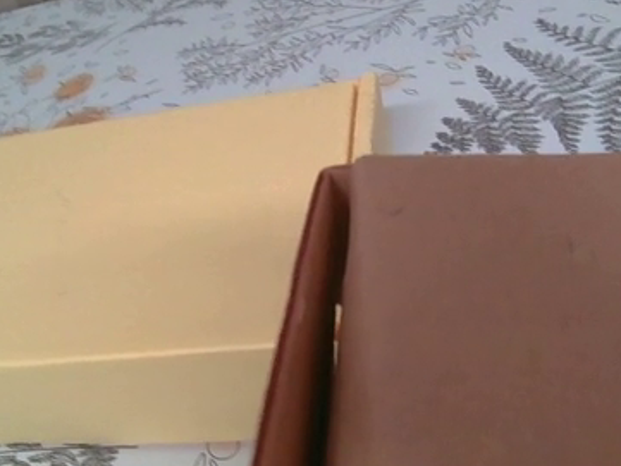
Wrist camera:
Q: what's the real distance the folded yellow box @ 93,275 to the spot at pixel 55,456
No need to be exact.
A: The distance is about 6 cm.
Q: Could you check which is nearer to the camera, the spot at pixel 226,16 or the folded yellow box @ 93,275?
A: The folded yellow box @ 93,275 is the nearer one.
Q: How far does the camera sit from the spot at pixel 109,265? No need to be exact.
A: That's 18 cm.
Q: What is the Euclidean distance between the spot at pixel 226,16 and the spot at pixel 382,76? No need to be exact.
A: approx 11 cm
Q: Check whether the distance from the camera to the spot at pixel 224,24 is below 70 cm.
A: yes
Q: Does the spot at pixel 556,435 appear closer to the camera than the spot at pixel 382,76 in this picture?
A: yes
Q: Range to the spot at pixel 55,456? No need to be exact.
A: 20 cm.
